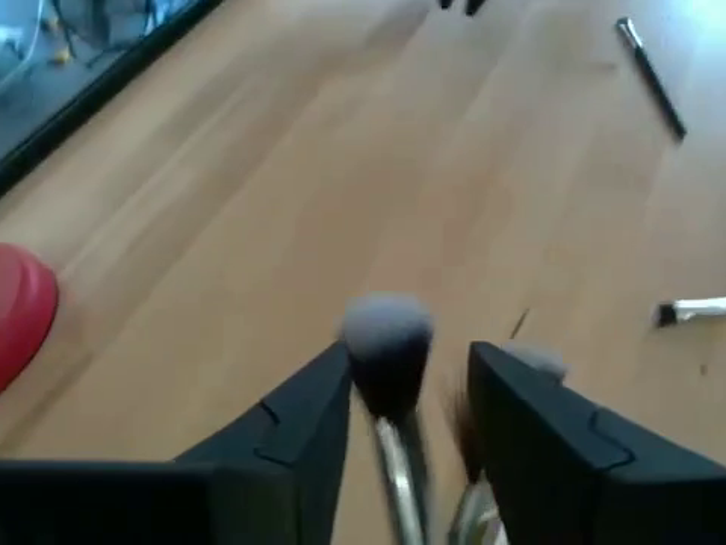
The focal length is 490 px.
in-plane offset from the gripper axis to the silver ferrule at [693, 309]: Right: 17.4 centimeters; down: 5.0 centimeters
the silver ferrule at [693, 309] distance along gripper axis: 14.4 centimeters
